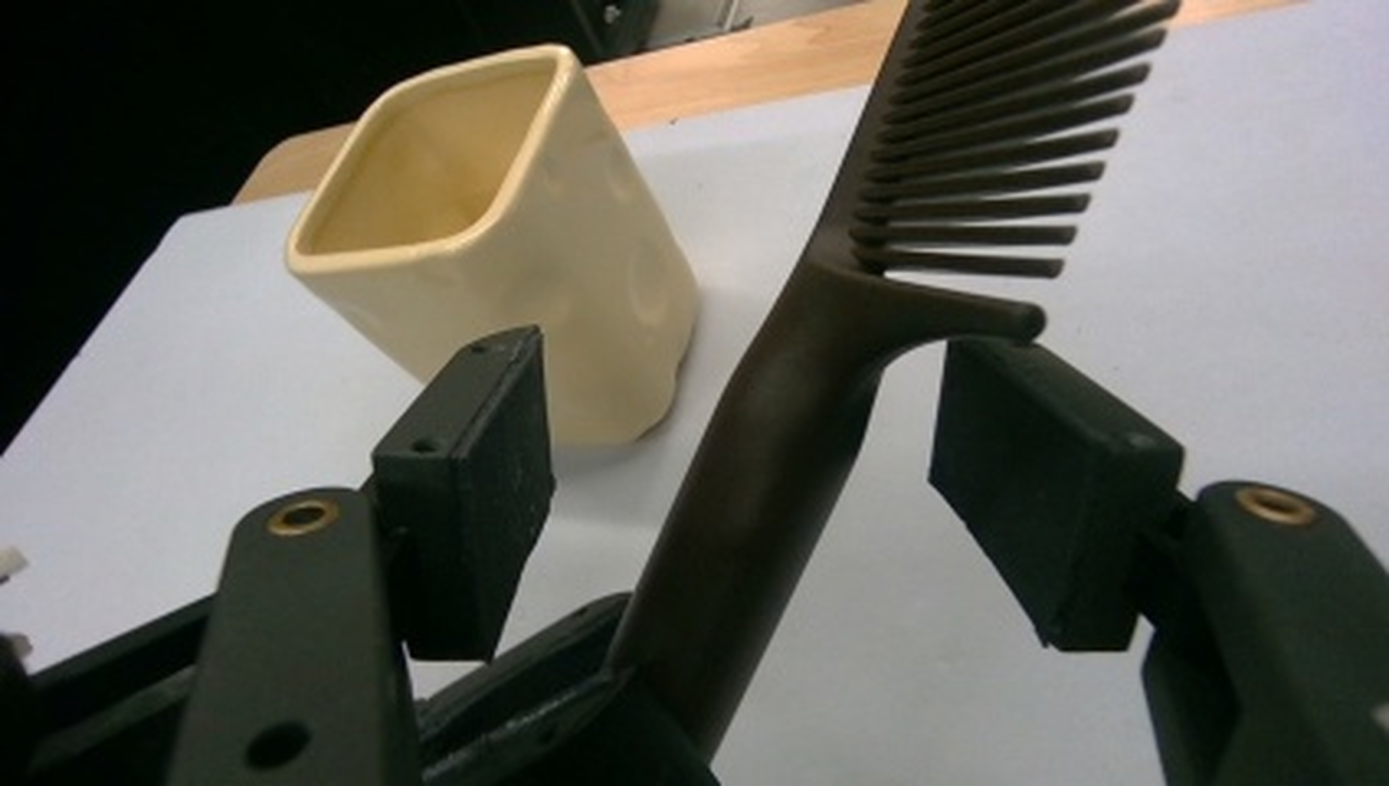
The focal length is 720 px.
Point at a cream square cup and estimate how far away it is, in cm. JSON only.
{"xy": [479, 227], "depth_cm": 17.3}
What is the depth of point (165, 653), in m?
0.071
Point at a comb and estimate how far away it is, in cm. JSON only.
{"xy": [1010, 73], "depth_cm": 9.0}
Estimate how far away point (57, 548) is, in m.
0.355
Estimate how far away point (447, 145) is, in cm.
24.6
